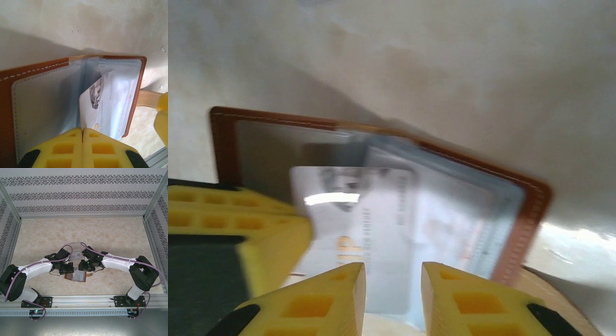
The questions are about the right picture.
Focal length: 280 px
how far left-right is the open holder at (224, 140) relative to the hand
8.1 cm left
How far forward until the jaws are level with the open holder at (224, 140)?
about 5.5 cm
